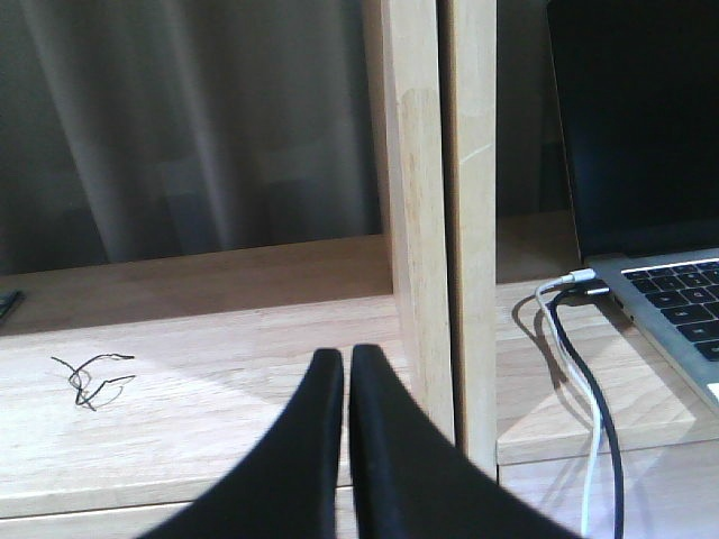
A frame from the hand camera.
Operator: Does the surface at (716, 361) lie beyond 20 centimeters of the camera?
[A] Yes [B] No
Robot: [A]
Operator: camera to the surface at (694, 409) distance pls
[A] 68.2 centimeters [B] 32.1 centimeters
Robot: [B]
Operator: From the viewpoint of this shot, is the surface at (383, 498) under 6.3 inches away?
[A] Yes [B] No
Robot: [A]
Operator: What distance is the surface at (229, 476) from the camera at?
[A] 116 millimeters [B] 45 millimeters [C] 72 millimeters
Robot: [C]
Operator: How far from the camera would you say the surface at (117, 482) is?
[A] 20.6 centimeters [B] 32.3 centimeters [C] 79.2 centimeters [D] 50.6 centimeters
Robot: [B]
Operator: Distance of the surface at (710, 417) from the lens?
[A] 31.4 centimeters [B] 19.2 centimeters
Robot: [A]
